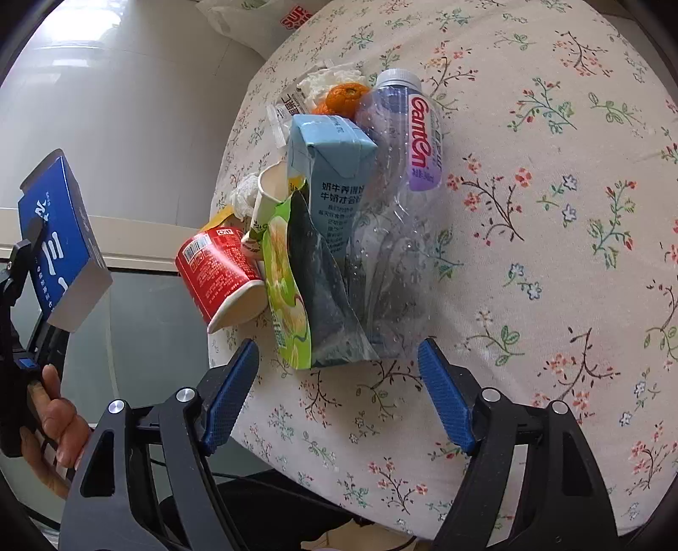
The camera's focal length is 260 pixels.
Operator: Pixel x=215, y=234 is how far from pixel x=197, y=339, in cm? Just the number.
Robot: 37.6
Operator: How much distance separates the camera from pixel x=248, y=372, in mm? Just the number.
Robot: 99
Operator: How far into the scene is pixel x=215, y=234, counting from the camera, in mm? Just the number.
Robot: 238
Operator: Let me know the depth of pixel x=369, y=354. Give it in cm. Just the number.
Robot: 11.3
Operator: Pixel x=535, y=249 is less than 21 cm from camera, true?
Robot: yes
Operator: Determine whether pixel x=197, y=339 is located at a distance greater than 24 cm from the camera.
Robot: yes
